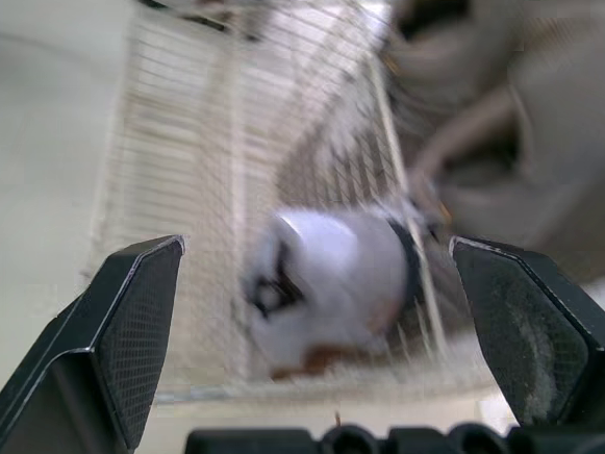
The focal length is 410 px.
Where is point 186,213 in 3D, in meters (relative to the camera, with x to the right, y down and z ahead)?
(-0.090, -0.010, 0.316)

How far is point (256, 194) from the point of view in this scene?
0.347m

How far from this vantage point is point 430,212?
171 millimetres

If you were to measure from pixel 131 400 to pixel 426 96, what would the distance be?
18.5 centimetres

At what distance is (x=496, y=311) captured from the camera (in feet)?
0.274

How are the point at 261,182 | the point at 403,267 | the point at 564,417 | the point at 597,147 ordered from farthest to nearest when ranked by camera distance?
the point at 261,182, the point at 403,267, the point at 597,147, the point at 564,417

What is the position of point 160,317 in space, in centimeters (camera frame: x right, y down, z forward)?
(-3.1, 1.9, 8.7)

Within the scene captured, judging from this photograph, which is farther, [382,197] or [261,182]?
[261,182]

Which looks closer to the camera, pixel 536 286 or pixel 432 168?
pixel 536 286

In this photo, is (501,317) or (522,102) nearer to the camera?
(501,317)

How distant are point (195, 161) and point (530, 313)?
0.309 m

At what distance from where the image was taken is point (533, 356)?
7.1 cm

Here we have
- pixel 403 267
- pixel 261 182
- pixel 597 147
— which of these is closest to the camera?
pixel 597 147

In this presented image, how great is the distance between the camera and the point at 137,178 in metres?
0.312

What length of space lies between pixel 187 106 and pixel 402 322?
289 mm

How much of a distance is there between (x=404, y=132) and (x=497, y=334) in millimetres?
156

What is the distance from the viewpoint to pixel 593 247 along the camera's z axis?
0.395ft

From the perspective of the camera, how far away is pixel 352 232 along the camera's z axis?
156mm

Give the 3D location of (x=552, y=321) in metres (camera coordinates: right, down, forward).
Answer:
(0.041, 0.015, 0.067)

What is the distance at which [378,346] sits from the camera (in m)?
0.168

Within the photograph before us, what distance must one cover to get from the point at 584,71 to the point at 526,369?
0.087 m

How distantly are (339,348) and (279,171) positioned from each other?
23.1 cm

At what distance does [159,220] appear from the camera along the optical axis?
303 millimetres
